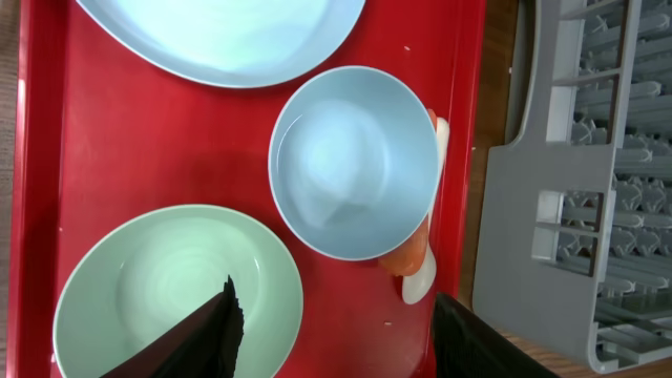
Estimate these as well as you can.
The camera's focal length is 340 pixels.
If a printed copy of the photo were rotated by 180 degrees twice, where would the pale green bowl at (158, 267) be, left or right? left
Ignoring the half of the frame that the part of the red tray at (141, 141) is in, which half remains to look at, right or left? right
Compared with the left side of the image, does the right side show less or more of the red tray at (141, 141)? less
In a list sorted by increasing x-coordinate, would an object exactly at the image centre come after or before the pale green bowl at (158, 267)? after
